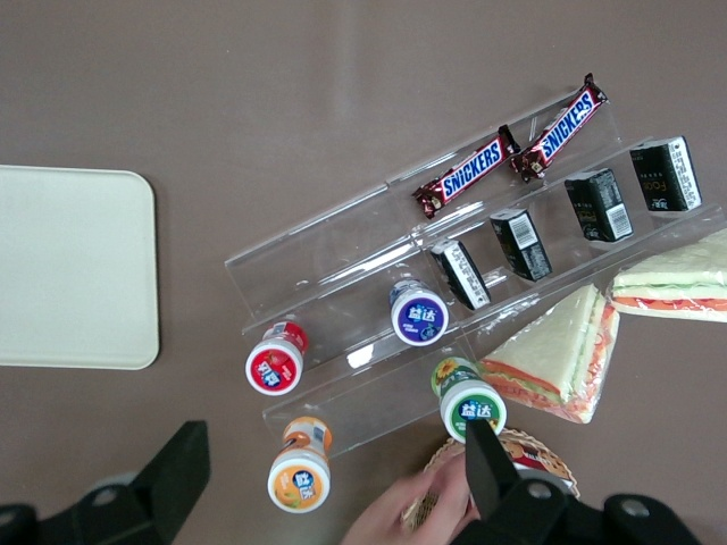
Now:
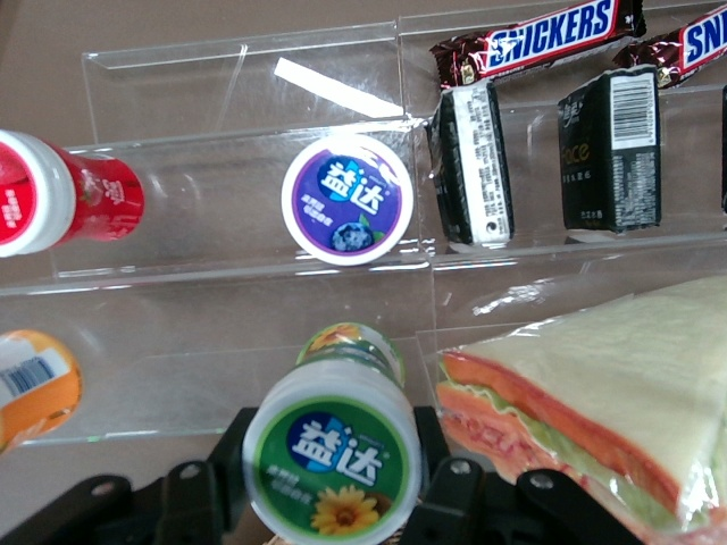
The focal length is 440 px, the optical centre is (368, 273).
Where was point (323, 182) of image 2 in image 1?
[409, 316]
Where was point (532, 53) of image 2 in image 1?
[466, 182]
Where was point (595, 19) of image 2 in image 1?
[492, 155]
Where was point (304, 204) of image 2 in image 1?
[405, 327]
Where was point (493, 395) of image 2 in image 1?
[505, 375]
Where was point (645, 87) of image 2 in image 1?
[524, 220]
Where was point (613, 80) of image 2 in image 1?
[510, 221]
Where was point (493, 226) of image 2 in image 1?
[481, 299]
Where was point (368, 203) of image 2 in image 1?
[430, 318]
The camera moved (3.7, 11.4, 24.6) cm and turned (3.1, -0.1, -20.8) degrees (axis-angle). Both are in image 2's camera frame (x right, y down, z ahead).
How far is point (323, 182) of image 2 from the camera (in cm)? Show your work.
In image 1: (409, 316)
Lens distortion: small
Corrected for the turn = (409, 316) rotated by (-3.1, 0.1, 20.8) degrees = (388, 352)
Disparity in y = 352 - 182 = 170 px
Pixels from centre = 352 - 273 = 79 px
Depth = (focal length * move down - pixels from centre * move ahead) / disparity = (440 * 11.4 - 79 * 24.6) / 170 = (5016 - 1943.4) / 170 = 3072.6 / 170 = 18.1 cm
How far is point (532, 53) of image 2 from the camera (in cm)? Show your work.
In image 1: (466, 182)
Lens distortion: small
Corrected for the turn = (466, 182) rotated by (-3.1, 0.1, 20.8) degrees = (488, 246)
Disparity in y = 246 - 53 = 193 px
Pixels from centre = 246 - 273 = -27 px
Depth = (focal length * move down - pixels from centre * move ahead) / disparity = (440 * 11.4 - (-27) * 24.6) / 193 = (5016 - (-664.2)) / 193 = 5680.2 / 193 = 29.4 cm
